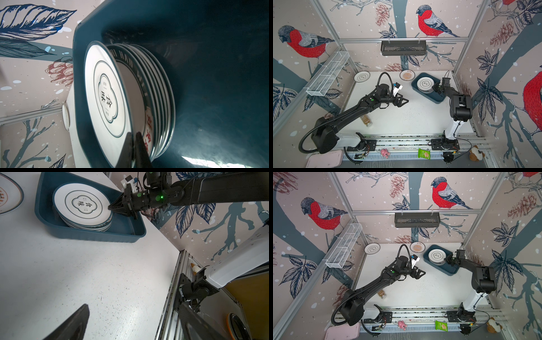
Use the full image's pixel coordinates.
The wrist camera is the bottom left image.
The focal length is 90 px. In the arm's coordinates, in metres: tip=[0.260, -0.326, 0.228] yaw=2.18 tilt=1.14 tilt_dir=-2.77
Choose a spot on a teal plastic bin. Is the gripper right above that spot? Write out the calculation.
Teal plastic bin: at (94, 238)
Spot straight below the gripper: (95, 319)
Error right in the image ≈ -0.056 m
Error up in the image ≈ 0.216 m
Image right, in the arm's axes = (cos(yaw), sin(yaw)) = (cos(2.18), sin(2.18)) = (-0.572, 0.820)
Image up, in the arm's axes = (-sin(yaw), cos(yaw)) = (-0.820, -0.572)
Move = error right × image right + error up × image up = -0.056 × (-0.572, 0.820) + 0.216 × (-0.820, -0.572) = (-0.145, -0.169) m
New position = tip + move = (0.260, -0.326) + (-0.145, -0.169) = (0.115, -0.495) m
Distance to move = √((-0.145)² + (-0.169)²) = 0.223 m
Lined up (within 0.02 m)? 0.223 ≥ 0.02, so no
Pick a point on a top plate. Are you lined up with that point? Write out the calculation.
Top plate: at (83, 204)
Spot straight below the gripper: (95, 319)
Error right in the image ≈ -0.123 m
Error up in the image ≈ 0.320 m
Image right, in the arm's axes = (cos(yaw), sin(yaw)) = (cos(2.18), sin(2.18)) = (-0.572, 0.820)
Image up, in the arm's axes = (-sin(yaw), cos(yaw)) = (-0.820, -0.572)
Move = error right × image right + error up × image up = -0.123 × (-0.572, 0.820) + 0.320 × (-0.820, -0.572) = (-0.192, -0.284) m
New position = tip + move = (0.260, -0.326) + (-0.192, -0.284) = (0.068, -0.610) m
Distance to move = √((-0.192)² + (-0.284)²) = 0.343 m
Lined up (within 0.02 m)? 0.343 ≥ 0.02, so no
